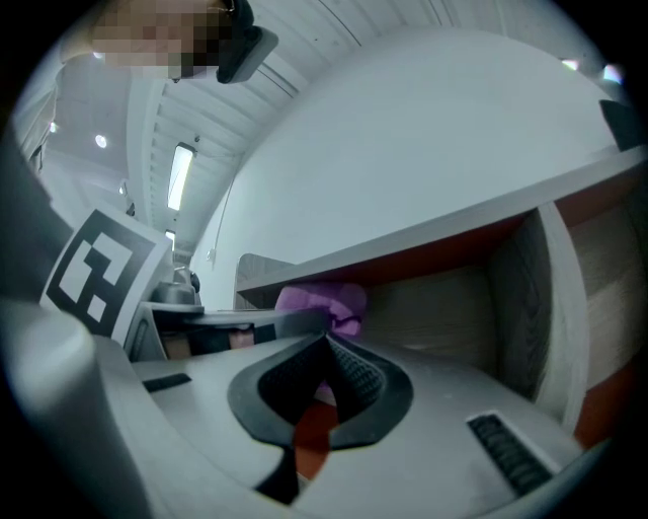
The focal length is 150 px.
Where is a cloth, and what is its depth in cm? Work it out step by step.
Pixel: (322, 303)
Edges: (280, 292), (364, 313)
Span in pixels = √((364 − 280)² + (313 − 292)²) = 87 px
Physical span ≈ 8.2 cm
Distance from the camera = focal length × physical span / span in pixels = 150 × 8.2 / 87 = 14.1 cm
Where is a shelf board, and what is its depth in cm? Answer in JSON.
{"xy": [435, 228], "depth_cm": 6.6}
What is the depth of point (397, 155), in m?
0.237
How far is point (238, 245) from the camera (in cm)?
65.0
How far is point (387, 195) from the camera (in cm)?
23.6
